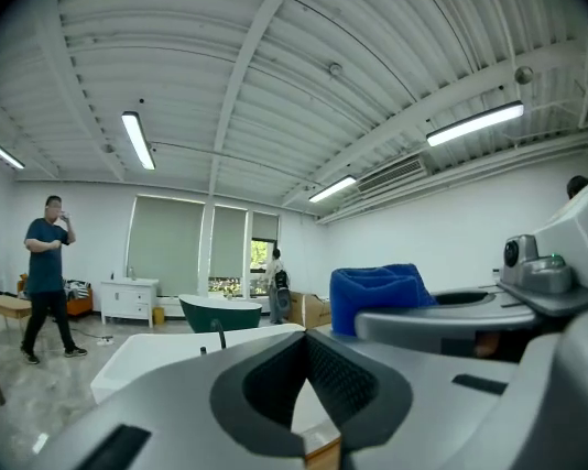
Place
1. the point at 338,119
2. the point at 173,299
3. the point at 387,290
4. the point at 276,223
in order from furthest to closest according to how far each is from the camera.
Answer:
the point at 276,223, the point at 173,299, the point at 338,119, the point at 387,290

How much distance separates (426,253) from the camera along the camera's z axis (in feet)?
8.060

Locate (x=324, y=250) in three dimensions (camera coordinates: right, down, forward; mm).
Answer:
(873, 443, 4743)

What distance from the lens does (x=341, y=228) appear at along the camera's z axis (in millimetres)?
4407

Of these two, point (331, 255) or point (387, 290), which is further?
point (331, 255)

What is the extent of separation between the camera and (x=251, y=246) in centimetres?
404.7

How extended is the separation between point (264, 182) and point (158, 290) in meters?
3.150

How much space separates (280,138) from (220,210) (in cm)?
232.2

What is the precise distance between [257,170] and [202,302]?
242.2cm

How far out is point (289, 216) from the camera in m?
4.449

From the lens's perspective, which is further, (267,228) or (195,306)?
(267,228)

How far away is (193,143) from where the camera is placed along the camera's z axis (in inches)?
86.28

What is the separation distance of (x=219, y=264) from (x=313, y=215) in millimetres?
2826

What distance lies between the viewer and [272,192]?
3.899 meters

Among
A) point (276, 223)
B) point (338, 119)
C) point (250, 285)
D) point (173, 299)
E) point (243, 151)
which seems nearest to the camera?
point (338, 119)

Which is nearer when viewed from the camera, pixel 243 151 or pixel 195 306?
pixel 195 306

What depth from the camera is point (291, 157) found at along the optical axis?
267.2 centimetres

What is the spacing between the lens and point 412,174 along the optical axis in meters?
2.297

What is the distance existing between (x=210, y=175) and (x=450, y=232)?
168.05 inches

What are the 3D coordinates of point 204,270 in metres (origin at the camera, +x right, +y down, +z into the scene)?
(-1.953, 0.738, 3.358)

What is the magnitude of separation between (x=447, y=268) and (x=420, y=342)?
3.230m

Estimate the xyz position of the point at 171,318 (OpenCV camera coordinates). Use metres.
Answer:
(-2.534, 1.649, 2.754)

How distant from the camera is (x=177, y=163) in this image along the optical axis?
2609 mm
